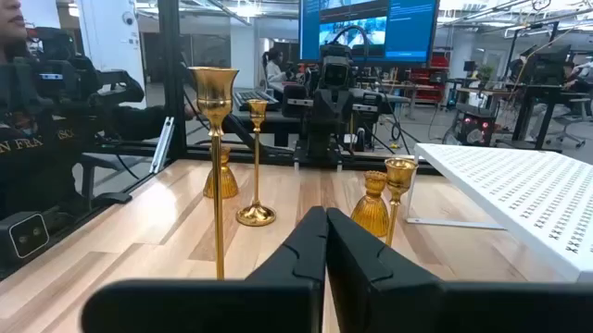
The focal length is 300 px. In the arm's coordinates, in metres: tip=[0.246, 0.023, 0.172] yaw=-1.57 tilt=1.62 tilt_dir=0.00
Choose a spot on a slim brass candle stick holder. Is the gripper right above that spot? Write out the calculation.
Slim brass candle stick holder: pixel (256, 215)
Spot straight below the gripper: below the picture
Error right in the picture ~ -0.066 m
Error up in the picture ~ 0.343 m
Picture right, in the arm's axes = (cos(yaw), sin(yaw)) = (cos(-1.57), sin(-1.57)) = (0.001, -1.000)
Picture up, in the arm's axes = (-sin(yaw), cos(yaw)) = (1.000, 0.001)
Move = error right * picture right + error up * picture up = -0.066 * (0.001, -1.000) + 0.343 * (1.000, 0.001) = (0.343, 0.066) m
New position = tip + move = (0.246, 0.023) + (0.343, 0.066) = (0.589, 0.089) m
Length of the move = sqrt(0.343**2 + 0.066**2) = 0.349 m
Lined up (within 0.02 m)? 0.349 >= 0.02, so no
